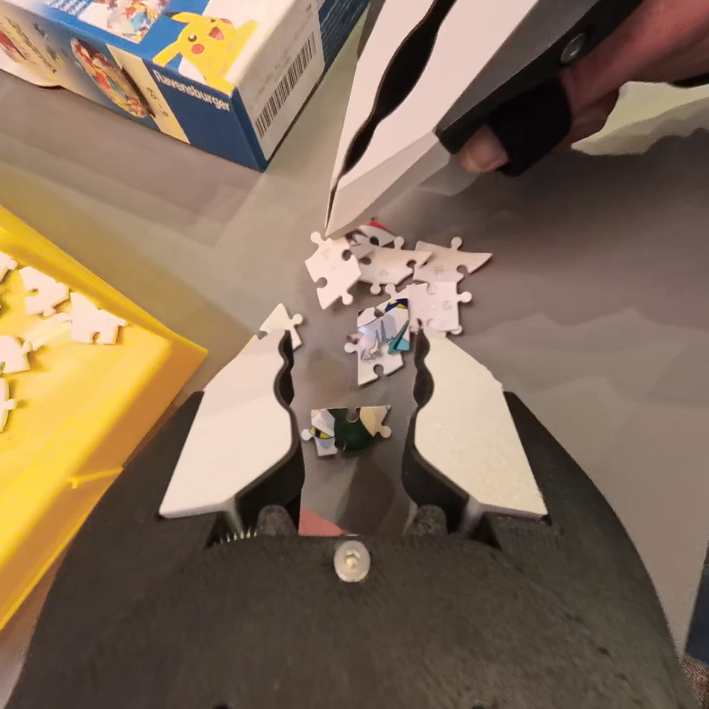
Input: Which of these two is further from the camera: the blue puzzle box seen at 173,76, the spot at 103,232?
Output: the spot at 103,232
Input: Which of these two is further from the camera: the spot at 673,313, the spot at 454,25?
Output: the spot at 673,313
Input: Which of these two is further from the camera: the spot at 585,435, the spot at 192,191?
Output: the spot at 192,191
